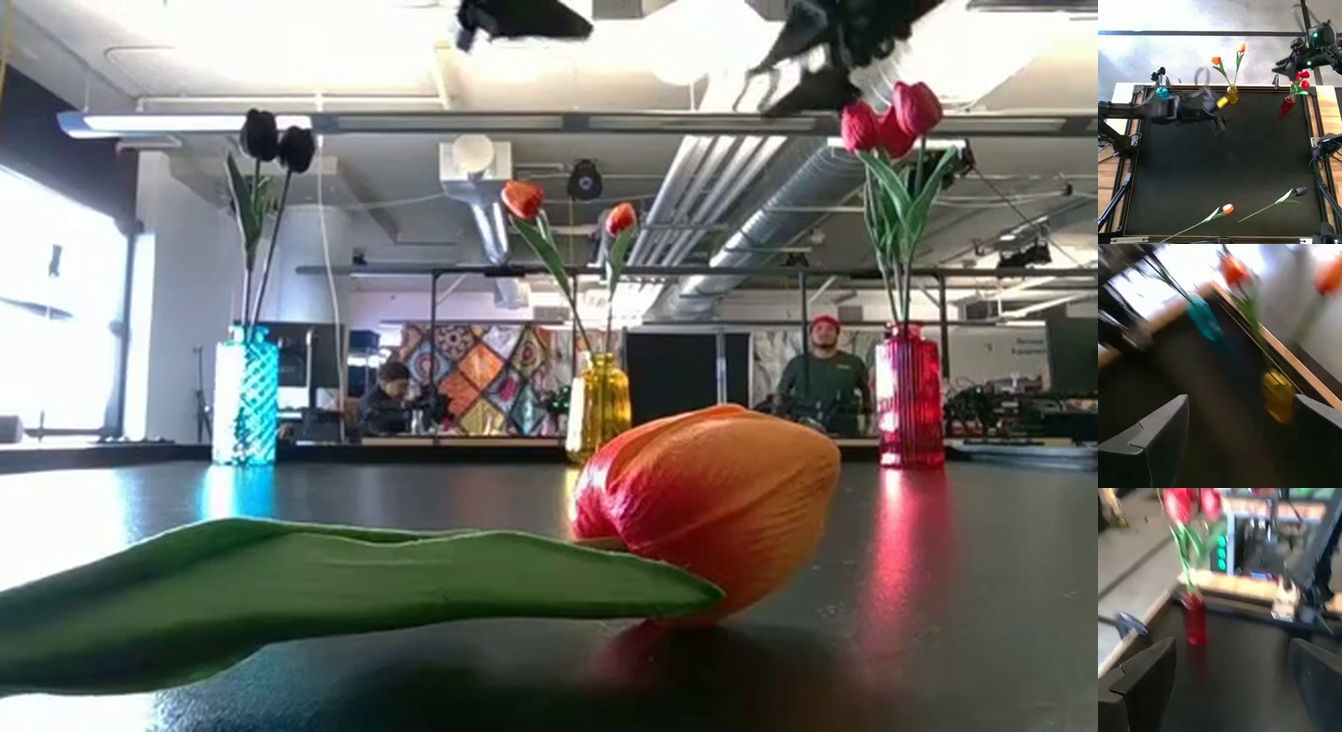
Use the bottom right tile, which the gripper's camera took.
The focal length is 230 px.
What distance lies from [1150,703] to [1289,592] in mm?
632

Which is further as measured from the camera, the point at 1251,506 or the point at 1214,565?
the point at 1214,565

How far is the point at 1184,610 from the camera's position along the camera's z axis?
495 mm

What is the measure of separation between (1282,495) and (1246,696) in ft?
4.473

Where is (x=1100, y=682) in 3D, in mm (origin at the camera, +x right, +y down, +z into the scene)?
(-33, 20, 63)

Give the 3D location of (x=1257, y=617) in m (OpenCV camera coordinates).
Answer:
(0.097, 0.019, 0.609)

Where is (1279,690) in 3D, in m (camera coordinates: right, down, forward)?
(0.115, 0.156, 0.452)

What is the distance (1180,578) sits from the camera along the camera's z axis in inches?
29.42

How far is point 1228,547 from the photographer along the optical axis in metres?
1.635

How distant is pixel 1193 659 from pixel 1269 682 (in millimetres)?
167

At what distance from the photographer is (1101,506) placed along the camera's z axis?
11.430 feet

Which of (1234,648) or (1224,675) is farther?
(1234,648)

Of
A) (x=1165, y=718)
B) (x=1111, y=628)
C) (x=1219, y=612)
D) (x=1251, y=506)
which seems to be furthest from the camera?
(x=1111, y=628)

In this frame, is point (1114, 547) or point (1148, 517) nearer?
point (1114, 547)

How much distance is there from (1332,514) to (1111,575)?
2.484 metres

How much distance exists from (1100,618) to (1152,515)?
8.481ft

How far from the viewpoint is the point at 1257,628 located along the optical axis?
0.583 m

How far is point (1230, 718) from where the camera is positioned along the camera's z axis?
411 millimetres

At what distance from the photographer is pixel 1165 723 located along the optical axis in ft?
1.326

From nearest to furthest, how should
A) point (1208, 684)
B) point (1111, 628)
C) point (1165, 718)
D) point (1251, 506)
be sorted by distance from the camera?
1. point (1165, 718)
2. point (1208, 684)
3. point (1251, 506)
4. point (1111, 628)

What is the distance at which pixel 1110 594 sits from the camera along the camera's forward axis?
2202mm

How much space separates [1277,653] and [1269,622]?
0.101 metres

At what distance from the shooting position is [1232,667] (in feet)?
1.619
